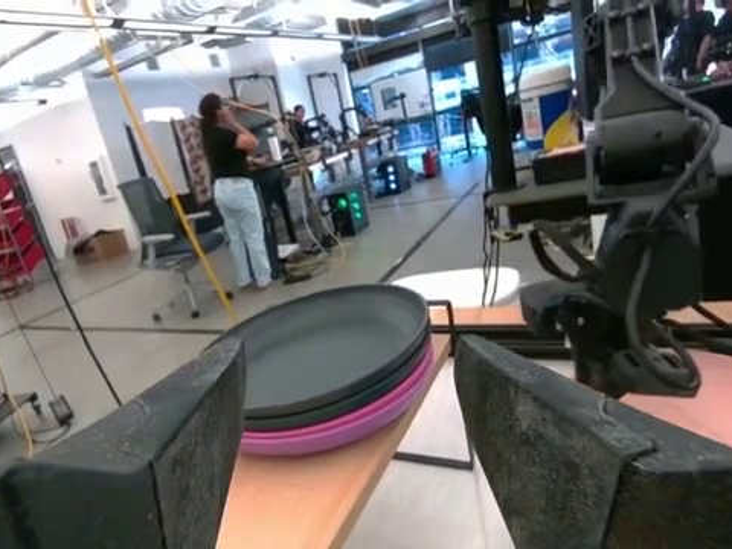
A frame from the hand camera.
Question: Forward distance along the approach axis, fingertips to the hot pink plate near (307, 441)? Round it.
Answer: ~0.16 m

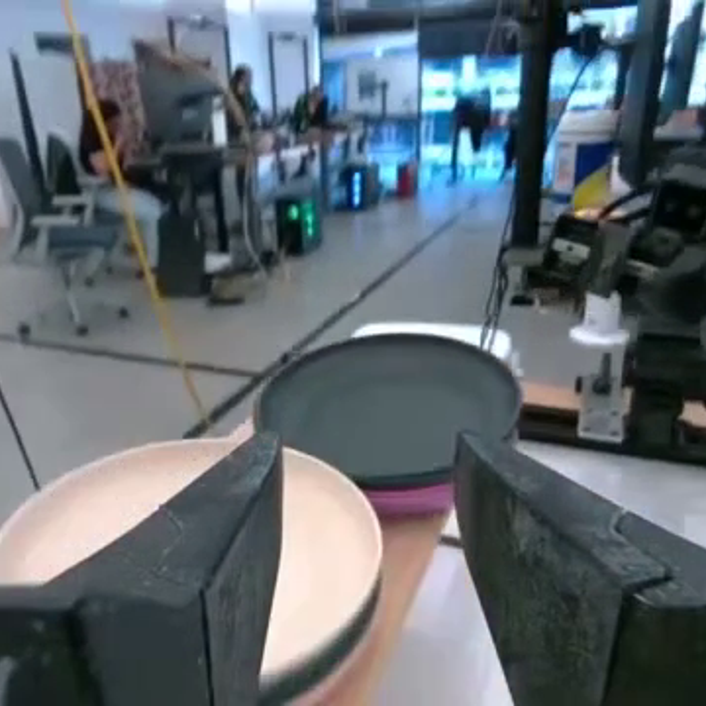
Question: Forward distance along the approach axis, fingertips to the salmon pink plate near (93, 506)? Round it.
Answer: ~0.23 m

